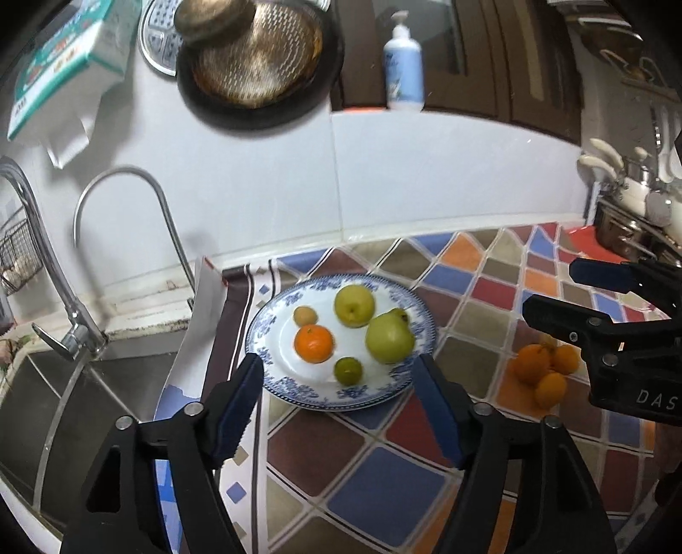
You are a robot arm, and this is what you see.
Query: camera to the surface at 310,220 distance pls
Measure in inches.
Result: 15.6 in
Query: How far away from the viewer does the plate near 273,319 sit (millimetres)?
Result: 327 mm
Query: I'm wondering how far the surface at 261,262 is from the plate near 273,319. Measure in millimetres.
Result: 104 mm
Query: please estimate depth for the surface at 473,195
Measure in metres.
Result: 0.417 m
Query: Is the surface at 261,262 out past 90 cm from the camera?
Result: No
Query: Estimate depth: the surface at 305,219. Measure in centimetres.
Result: 39.4 cm
